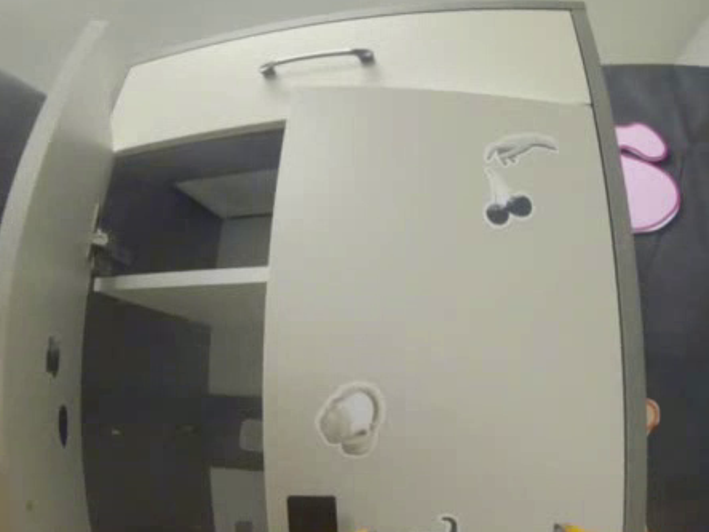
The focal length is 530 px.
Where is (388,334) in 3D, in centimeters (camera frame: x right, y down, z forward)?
(2.2, 5.0, 32.5)

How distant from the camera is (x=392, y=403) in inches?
12.31

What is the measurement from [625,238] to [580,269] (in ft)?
0.157

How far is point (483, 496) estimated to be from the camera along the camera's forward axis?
287 millimetres

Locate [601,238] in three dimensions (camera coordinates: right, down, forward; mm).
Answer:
(173, -25, 332)

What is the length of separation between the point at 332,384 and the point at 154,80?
431mm

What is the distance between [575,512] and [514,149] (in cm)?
29.4

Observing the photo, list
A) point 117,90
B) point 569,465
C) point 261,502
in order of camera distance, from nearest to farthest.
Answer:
point 569,465 < point 117,90 < point 261,502

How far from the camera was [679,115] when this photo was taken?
0.725 metres

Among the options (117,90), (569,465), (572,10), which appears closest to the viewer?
(569,465)

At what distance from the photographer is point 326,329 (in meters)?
0.332

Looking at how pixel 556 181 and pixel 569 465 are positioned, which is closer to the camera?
pixel 569 465

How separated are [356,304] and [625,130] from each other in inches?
26.84

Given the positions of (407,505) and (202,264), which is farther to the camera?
(202,264)

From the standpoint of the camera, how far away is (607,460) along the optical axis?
283 millimetres

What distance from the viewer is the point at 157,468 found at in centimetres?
52.8

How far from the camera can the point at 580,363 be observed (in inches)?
12.07

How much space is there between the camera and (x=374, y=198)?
1.160 ft

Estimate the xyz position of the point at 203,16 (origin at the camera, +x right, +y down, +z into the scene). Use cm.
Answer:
(-67.3, -116.7, 185.0)

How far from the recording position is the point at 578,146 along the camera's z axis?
14.03 inches

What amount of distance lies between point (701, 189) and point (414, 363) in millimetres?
656

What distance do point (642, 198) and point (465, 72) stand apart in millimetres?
468

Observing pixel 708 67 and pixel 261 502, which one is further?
pixel 708 67
